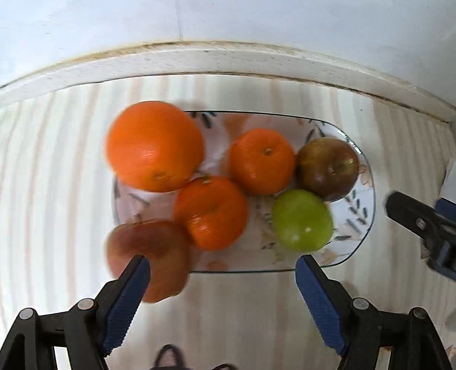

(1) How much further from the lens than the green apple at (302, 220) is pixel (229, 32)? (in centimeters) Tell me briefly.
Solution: by 4 centimetres
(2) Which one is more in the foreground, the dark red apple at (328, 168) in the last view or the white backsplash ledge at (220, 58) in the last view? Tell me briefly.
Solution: That would be the dark red apple.
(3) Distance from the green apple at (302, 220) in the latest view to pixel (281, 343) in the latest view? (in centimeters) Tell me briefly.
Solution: Approximately 15 centimetres.
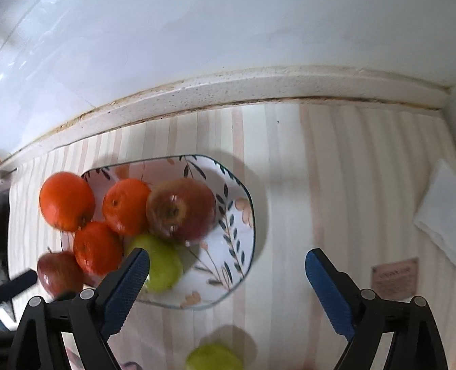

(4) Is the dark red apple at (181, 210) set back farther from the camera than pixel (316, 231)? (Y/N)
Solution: N
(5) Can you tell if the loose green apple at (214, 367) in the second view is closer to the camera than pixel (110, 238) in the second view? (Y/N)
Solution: Y
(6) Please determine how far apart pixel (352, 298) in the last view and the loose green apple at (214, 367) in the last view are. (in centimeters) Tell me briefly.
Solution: Close to 16 centimetres.
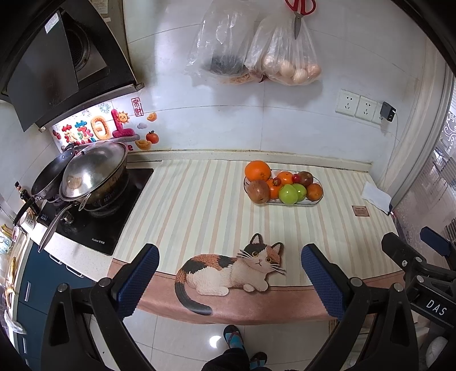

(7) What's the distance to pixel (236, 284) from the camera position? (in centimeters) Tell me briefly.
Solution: The depth is 38 centimetres.
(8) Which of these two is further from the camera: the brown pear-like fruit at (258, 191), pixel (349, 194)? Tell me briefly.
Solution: Pixel (349, 194) is farther.
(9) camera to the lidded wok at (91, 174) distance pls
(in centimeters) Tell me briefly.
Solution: I'd estimate 43 centimetres.
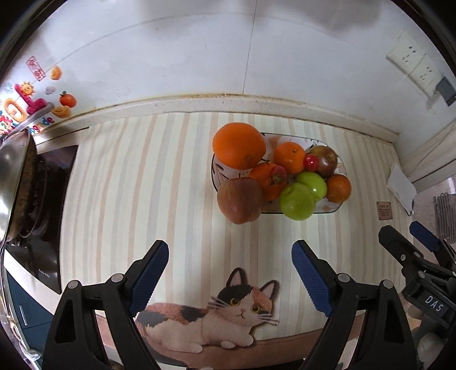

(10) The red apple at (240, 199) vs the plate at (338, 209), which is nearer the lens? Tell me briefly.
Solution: The red apple is closer.
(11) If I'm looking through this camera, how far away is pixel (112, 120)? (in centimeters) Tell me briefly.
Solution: Around 35 centimetres.
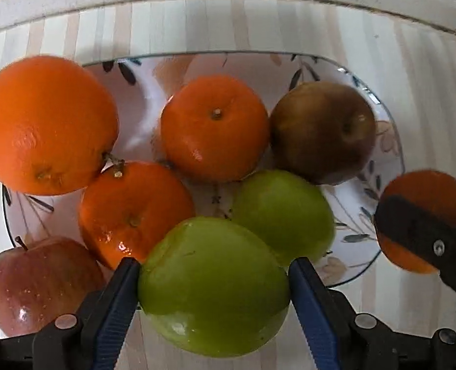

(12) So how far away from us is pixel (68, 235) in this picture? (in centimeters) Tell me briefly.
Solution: Somewhere near 18 centimetres.
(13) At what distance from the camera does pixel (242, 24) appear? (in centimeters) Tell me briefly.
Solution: It's roughly 22 centimetres from the lens.
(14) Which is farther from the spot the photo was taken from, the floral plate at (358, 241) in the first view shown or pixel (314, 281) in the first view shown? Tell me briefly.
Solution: The floral plate at (358, 241) in the first view shown is more distant.
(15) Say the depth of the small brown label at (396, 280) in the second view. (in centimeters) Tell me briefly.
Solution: Somewhere near 16 centimetres.
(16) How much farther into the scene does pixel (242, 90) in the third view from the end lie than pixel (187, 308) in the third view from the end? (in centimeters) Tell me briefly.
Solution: Approximately 15 centimetres.
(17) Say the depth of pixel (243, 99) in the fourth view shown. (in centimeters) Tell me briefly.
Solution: Estimated at 33 centimetres.
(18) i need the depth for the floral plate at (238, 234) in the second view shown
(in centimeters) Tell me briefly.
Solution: 19 centimetres from the camera.
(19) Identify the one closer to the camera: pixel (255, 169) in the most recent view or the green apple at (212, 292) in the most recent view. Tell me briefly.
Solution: The green apple at (212, 292) in the most recent view, by the look of it.
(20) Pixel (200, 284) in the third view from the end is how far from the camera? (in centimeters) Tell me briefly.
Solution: Somewhere near 39 centimetres.
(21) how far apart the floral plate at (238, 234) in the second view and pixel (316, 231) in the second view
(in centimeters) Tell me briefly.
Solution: Just about 8 centimetres.
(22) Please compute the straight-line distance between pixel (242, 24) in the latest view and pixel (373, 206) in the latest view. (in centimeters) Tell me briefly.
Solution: Roughly 17 centimetres.
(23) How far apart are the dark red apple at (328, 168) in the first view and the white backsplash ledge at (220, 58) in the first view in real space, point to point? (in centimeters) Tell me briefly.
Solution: ~18 centimetres
